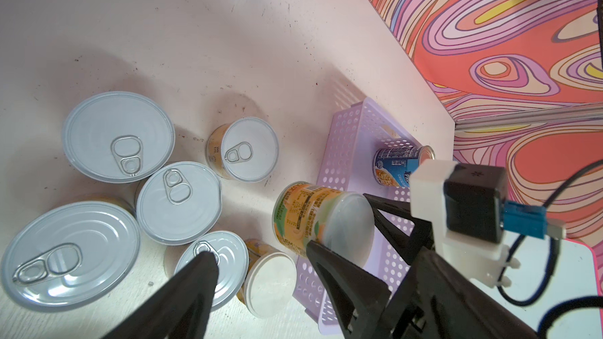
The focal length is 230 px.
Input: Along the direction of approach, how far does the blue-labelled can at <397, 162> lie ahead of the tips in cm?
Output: about 34.4 centimetres
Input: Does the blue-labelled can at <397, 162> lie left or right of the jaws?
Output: right
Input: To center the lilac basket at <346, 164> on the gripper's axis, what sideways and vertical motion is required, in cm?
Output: right 5.0 centimetres / down 11.8 centimetres
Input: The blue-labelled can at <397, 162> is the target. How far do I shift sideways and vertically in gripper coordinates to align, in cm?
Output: right 17.4 centimetres / down 17.4 centimetres
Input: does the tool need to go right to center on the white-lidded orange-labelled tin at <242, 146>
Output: no
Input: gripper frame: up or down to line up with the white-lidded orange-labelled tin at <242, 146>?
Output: down
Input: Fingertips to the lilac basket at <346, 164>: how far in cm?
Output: about 28.1 centimetres
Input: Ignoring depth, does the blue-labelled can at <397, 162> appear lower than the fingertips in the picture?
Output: no
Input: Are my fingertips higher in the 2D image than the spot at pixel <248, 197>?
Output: no
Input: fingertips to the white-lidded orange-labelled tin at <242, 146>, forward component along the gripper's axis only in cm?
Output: about 17.1 centimetres
